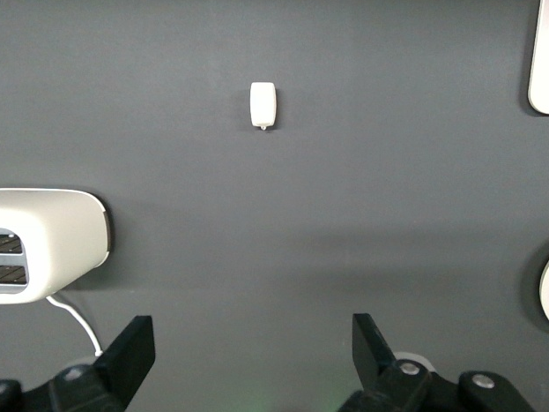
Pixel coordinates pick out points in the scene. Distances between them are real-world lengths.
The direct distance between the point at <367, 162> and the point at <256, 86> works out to 21.2 cm.
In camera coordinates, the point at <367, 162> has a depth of 55.1 cm.
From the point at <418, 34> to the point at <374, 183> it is 23.2 cm.
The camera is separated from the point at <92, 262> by 54.2 cm.
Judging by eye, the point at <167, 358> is 63.4 cm from the camera.
